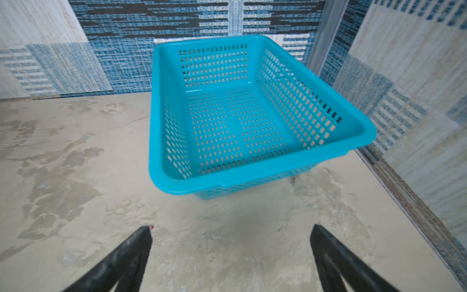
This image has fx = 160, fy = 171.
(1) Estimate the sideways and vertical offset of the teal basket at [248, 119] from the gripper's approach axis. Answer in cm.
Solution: Shift 4.3 cm right and 2.9 cm down.
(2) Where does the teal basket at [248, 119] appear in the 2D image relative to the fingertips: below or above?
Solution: The teal basket at [248, 119] appears above the fingertips in the 2D image.
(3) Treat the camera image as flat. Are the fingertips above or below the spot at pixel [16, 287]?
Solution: In the camera image, the fingertips are above the spot at pixel [16, 287].
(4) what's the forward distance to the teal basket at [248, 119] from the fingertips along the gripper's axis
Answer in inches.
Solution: Roughly 11.1 in ahead of the tips.
